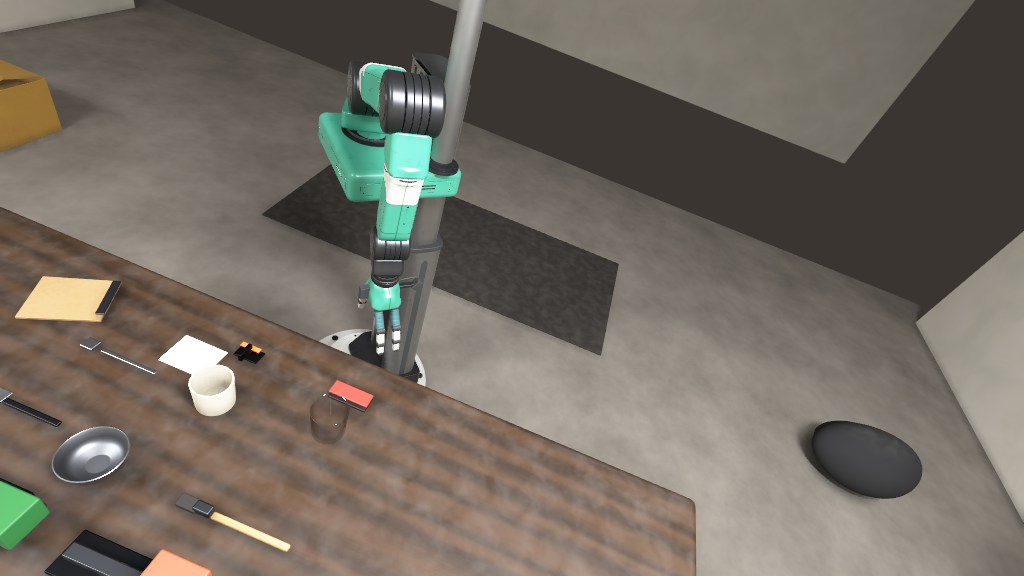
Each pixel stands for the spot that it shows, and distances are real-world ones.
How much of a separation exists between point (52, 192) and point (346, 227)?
1.239 meters

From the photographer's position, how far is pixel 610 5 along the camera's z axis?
18.155 feet

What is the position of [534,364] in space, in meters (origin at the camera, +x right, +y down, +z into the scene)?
(0.102, 0.345, 2.254)

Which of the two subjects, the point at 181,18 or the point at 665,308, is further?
the point at 181,18

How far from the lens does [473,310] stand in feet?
7.862

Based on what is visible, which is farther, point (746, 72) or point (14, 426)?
point (746, 72)

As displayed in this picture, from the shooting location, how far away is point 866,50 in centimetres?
514.8

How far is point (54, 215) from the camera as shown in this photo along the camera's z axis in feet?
6.948

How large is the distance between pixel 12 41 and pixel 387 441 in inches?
150.92

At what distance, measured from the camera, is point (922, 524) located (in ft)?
7.218

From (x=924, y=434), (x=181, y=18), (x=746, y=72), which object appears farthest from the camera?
(x=746, y=72)

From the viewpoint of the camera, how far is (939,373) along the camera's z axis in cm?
312.7

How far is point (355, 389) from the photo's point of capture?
0.978 m

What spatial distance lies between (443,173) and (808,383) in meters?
2.461

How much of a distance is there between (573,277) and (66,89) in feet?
9.862

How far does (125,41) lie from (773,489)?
461.7 centimetres

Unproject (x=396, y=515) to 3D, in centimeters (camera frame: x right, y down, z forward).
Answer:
(-19.5, 38.5, 84.4)

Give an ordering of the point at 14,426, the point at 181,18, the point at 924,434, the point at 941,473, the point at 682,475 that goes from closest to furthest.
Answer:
the point at 14,426
the point at 682,475
the point at 941,473
the point at 924,434
the point at 181,18

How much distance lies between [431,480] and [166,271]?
1.782 m

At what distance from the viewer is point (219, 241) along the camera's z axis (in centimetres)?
226.9

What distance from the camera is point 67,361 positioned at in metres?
0.880

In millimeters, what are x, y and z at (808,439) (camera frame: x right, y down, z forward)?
(1418, 725, 2388)
